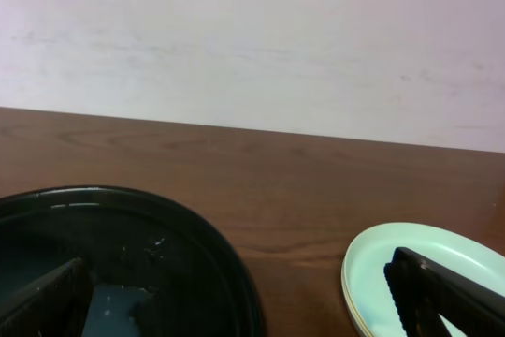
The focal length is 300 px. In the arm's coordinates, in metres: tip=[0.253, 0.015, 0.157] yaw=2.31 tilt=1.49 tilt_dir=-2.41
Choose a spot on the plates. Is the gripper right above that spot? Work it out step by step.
Plates: pixel (429, 241)
Going straight down, the gripper lands: below the picture
Offset right in the picture ≈ 0.224 m
Offset up in the picture ≈ 0.182 m
Picture right, in the arm's axes = (cos(yaw), sin(yaw)) = (cos(2.31), sin(2.31)) = (-0.674, 0.739)
Picture up, in the arm's axes = (-sin(yaw), cos(yaw)) = (-0.739, -0.674)
Move = offset right * picture right + offset up * picture up = 0.224 * (-0.674, 0.739) + 0.182 * (-0.739, -0.674) = (-0.285, 0.043) m
New position = tip + move = (0.253, 0.015) + (-0.285, 0.043) = (-0.032, 0.058) m
Distance to move = sqrt((-0.285)^2 + 0.043^2) = 0.288 m
Lined up (within 0.02 m)? 0.288 >= 0.02, so no
